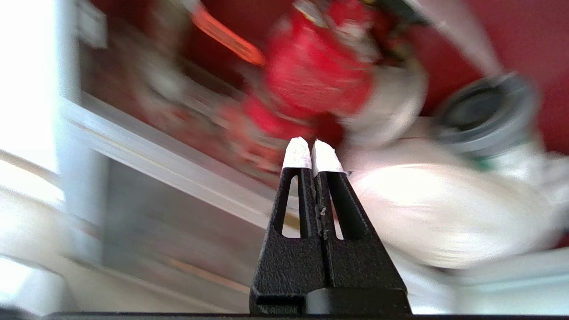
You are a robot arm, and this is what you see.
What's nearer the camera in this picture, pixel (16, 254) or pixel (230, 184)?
Pixel (230, 184).
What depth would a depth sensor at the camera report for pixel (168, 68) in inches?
13.2 in.
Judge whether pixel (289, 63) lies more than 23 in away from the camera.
No.
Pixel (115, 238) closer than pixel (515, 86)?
No.
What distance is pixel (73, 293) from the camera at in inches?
38.6 in.
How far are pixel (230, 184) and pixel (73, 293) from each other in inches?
39.4 in.
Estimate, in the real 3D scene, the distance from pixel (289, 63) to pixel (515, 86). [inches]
9.6 in.
